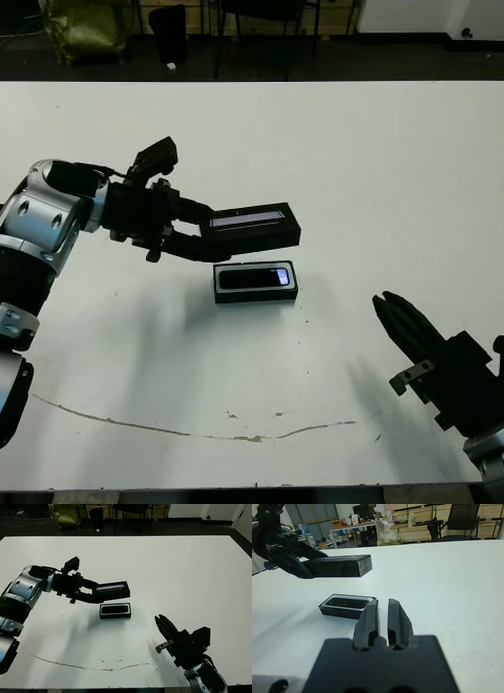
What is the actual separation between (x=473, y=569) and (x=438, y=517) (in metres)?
2.432

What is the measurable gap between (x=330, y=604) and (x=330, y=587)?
0.137 meters

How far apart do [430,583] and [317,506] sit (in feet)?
16.890

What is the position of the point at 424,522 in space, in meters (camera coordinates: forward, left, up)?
(2.426, -0.848, 1.396)

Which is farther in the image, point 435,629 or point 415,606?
point 415,606

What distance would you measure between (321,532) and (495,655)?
16.924 ft

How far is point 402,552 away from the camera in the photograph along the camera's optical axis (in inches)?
22.52

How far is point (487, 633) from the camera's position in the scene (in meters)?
0.166

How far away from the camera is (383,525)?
7.988 feet

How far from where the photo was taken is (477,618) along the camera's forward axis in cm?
19.1

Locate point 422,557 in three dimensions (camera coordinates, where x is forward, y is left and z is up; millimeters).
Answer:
(470, -162, 148)

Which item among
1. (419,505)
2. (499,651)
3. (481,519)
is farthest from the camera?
(419,505)

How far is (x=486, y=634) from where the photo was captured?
165mm

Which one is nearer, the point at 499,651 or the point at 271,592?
the point at 499,651

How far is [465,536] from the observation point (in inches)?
70.51

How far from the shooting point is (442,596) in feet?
0.837

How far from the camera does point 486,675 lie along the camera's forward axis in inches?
4.88

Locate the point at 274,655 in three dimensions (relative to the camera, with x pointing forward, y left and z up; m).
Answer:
(0.195, 0.157, -0.087)

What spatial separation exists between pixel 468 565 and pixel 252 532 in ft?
1.606

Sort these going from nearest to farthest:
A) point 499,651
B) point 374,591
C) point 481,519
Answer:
point 499,651 < point 374,591 < point 481,519

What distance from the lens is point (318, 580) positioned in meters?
0.440

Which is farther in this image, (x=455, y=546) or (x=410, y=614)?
(x=455, y=546)

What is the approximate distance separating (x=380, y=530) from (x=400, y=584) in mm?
2459
